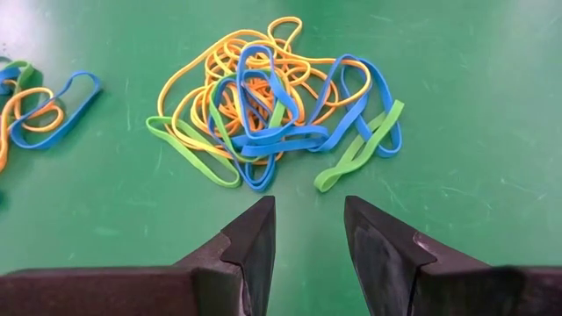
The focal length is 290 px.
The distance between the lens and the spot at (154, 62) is 231mm.
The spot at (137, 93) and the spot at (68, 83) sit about 50mm from each other.
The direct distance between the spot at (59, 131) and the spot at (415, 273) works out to 248mm.
